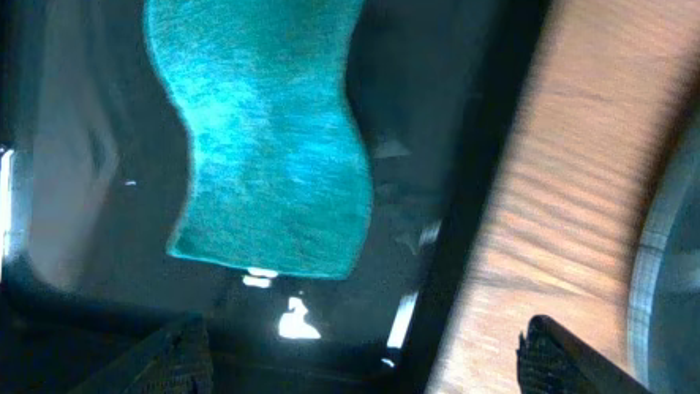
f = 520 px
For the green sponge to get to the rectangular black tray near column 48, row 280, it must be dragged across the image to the left.
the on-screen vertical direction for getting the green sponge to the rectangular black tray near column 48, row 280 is down
